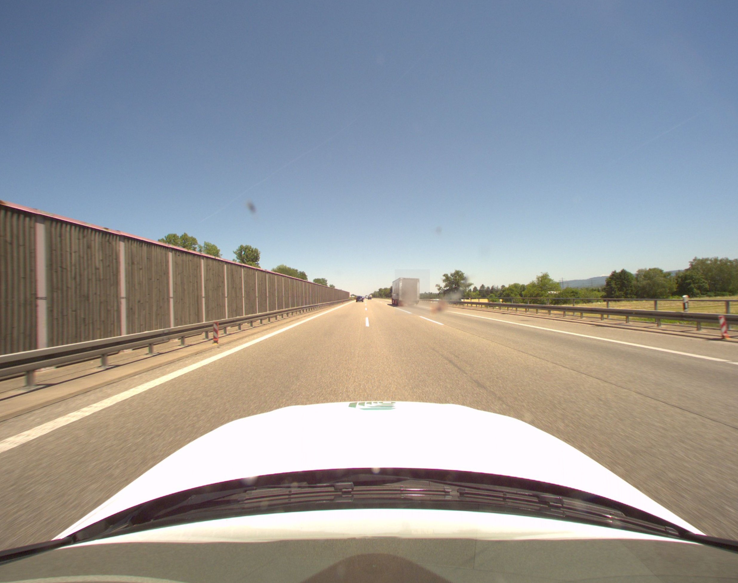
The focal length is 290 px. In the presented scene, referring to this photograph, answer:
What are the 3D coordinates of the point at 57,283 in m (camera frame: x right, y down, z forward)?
(-6.86, -0.17, 6.35)

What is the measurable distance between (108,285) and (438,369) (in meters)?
8.65

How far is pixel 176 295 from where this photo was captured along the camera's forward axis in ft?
34.0

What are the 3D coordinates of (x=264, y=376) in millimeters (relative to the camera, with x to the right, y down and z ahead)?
(-2041, 1631, 5647)

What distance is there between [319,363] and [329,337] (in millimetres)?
4243

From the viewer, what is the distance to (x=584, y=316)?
15352mm

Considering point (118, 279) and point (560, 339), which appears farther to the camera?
point (560, 339)

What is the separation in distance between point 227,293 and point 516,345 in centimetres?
1273

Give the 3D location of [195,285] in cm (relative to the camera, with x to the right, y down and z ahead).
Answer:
(-695, -24, 1154)

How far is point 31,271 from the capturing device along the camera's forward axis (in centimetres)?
584

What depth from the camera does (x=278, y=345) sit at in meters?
9.22

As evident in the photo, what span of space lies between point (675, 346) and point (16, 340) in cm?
1527

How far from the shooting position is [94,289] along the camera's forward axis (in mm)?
7244

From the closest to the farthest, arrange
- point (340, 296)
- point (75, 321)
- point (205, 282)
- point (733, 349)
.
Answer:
point (75, 321) → point (733, 349) → point (205, 282) → point (340, 296)

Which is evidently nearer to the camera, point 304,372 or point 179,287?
point 304,372

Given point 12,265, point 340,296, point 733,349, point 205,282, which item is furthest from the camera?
point 340,296

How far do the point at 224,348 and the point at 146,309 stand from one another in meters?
2.80

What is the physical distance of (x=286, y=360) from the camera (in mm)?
6980

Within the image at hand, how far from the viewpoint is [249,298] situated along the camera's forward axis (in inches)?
664

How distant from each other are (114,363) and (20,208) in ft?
11.6

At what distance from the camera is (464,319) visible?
17151 millimetres

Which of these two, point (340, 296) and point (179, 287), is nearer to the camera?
point (179, 287)

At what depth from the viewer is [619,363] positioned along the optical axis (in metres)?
6.02
